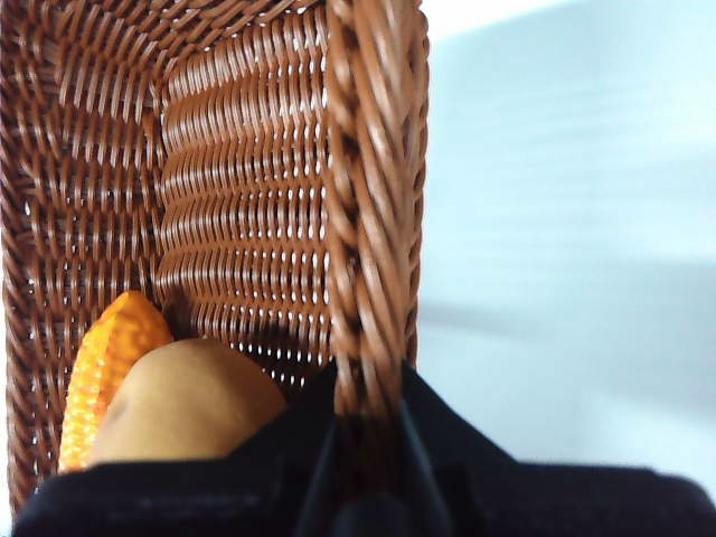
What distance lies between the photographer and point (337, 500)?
0.096 metres

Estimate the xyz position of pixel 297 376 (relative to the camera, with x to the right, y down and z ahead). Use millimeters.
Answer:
(-24, 38, 174)

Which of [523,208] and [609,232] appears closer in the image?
[609,232]

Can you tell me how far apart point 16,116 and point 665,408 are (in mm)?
305

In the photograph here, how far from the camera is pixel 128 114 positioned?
8.69 inches

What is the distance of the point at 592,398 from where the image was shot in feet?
0.837

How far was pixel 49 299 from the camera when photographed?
8.07 inches

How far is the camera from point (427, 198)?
0.345m

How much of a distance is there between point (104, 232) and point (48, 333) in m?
0.047

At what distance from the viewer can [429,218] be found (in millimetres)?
340

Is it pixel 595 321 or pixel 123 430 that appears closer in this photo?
pixel 123 430

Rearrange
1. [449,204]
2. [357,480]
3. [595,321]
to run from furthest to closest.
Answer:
[449,204] → [595,321] → [357,480]

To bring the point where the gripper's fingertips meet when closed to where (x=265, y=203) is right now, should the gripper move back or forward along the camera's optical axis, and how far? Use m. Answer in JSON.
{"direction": "forward", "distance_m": 0.062}

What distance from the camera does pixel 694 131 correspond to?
259 millimetres

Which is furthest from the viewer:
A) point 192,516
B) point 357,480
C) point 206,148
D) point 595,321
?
point 595,321

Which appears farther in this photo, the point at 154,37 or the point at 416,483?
the point at 154,37

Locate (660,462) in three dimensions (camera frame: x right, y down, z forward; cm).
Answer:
(13.4, 9.0, 23.2)

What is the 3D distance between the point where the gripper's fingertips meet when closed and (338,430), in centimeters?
2.9

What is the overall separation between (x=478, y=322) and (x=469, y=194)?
0.085 m

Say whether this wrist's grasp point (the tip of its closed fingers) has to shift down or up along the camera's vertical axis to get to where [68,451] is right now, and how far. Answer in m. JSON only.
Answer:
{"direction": "down", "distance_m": 0.032}

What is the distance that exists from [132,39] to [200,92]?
0.037 m

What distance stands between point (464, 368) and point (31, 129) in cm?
24.4

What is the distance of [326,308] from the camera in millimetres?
167

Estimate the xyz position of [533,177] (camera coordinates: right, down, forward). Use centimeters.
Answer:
(10.0, -5.4, 30.4)

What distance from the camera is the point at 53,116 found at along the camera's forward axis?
0.206 m

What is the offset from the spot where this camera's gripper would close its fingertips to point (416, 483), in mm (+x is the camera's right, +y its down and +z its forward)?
(7, 5, -42)
